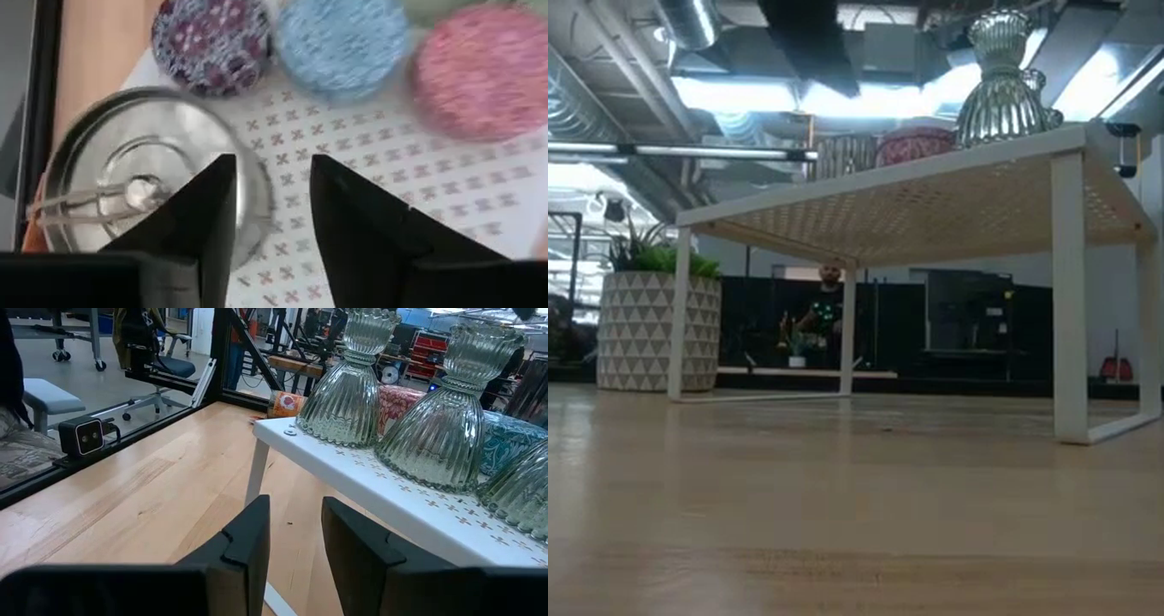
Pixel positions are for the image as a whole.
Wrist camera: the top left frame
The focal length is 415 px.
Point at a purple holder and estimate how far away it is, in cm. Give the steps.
Location: (212, 32)
Endpoints: (151, 36), (271, 36)
Size in pixels = 271 − 151 = 120 px
Real size ≈ 6.2 cm
Depth = focal length × real size ÷ size in pixels = 415 × 6.2 ÷ 120 = 21.4 cm
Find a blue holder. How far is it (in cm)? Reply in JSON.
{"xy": [344, 35], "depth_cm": 19.7}
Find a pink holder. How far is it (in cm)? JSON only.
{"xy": [492, 69], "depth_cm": 18.1}
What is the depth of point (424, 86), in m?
0.185
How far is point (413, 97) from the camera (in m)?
0.203
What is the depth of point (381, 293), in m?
0.065
